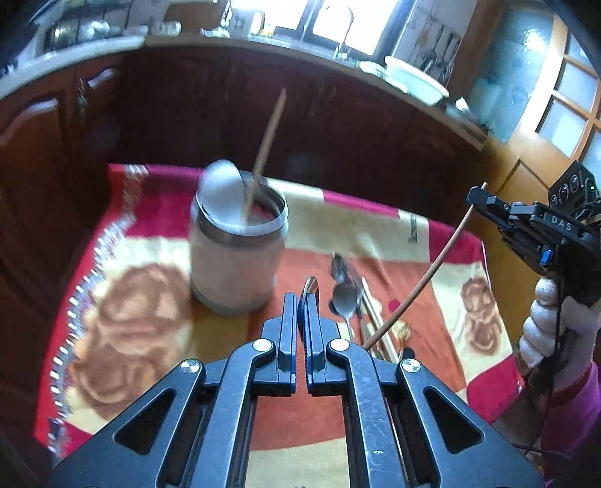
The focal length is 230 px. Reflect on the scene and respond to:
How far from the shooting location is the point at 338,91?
76.7 centimetres

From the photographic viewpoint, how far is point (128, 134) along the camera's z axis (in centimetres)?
74.3

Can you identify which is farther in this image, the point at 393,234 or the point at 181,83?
the point at 181,83

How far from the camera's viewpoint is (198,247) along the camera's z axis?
190 mm

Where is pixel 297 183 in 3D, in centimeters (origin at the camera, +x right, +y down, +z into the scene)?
(0.0, -30.5, 110.1)

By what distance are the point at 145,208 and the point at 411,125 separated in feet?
3.477

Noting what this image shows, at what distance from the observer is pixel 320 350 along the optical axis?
0.078 metres

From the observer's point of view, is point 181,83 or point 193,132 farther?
point 193,132

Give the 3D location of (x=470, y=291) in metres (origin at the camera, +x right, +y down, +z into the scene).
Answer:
(0.400, 0.107, 0.419)

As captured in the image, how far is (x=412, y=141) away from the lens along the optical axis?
92.3 cm

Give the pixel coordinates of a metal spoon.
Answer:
(311, 287)

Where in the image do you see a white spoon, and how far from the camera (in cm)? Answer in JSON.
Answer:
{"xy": [222, 187], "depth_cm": 19.1}

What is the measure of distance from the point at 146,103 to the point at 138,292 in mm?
934

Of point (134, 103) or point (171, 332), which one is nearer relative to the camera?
point (171, 332)

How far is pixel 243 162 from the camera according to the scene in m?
1.001

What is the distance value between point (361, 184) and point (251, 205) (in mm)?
998

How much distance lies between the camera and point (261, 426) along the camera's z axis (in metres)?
0.176

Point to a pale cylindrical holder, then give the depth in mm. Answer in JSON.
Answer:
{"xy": [237, 259], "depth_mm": 187}

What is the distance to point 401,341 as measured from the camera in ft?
0.957

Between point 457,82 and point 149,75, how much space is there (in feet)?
5.538
